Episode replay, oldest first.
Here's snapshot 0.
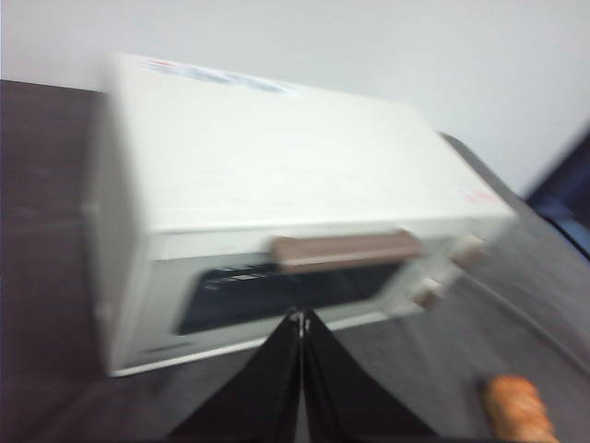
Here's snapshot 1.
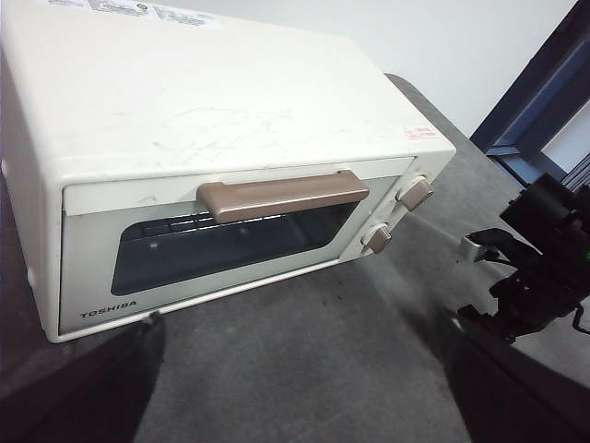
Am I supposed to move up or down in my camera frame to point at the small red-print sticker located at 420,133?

Up.

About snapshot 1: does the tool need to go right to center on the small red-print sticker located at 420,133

Yes.

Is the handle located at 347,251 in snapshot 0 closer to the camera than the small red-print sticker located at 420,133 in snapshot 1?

Yes.

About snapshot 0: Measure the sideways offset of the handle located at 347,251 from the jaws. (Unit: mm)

Right: 31 mm.

